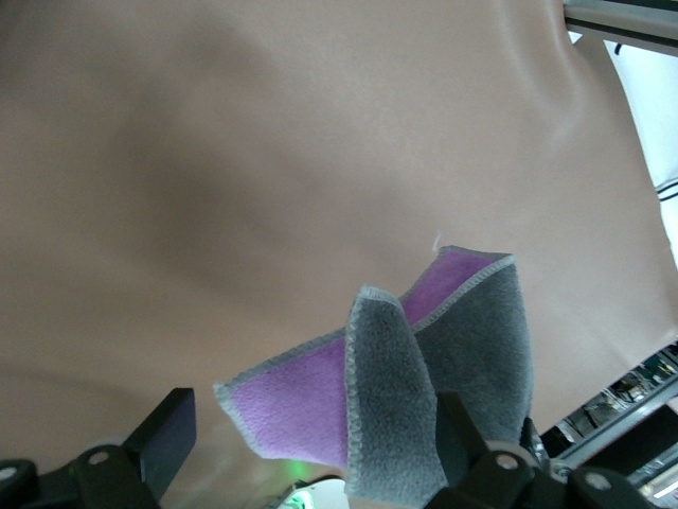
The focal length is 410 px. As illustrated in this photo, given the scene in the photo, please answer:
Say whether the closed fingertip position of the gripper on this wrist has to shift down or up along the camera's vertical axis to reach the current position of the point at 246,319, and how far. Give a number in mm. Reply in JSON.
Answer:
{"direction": "down", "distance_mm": 29}

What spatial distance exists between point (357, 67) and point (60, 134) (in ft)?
1.013

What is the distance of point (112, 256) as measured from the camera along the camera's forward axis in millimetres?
484

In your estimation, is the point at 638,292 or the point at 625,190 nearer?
the point at 625,190

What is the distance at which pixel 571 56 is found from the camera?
0.524 meters

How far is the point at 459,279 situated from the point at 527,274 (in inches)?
24.97

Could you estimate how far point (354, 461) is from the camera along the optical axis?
0.173 metres

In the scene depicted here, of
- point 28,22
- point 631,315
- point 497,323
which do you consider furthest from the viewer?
point 631,315

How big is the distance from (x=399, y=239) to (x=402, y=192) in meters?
0.081

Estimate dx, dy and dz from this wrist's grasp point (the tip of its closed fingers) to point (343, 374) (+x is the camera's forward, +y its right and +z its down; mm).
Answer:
(22, 11, -10)

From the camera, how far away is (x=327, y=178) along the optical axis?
0.523 meters

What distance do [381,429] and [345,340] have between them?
0.135ft

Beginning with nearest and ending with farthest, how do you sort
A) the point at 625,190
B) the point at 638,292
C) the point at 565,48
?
the point at 565,48 < the point at 625,190 < the point at 638,292

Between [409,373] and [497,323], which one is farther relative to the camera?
[497,323]

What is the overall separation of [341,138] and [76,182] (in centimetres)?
29.3

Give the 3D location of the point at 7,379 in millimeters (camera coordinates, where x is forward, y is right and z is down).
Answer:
(533, -437, 157)

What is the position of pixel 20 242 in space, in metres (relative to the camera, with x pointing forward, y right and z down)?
(0.438, -0.347, -0.018)

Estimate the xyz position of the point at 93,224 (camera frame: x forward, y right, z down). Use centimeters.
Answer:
(45.4, -27.7, -3.9)

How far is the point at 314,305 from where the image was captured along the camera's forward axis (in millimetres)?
649

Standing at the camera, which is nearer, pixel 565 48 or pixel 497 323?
pixel 497 323

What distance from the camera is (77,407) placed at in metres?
0.603

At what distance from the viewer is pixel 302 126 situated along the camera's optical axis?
47.2 cm

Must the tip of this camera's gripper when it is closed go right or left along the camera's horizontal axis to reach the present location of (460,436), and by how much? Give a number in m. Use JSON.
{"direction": "right", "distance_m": 0.045}

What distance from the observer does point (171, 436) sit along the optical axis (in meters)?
0.131

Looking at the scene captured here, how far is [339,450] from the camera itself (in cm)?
18.4

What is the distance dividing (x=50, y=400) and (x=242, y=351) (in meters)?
0.271

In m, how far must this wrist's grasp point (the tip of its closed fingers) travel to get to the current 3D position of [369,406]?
0.027
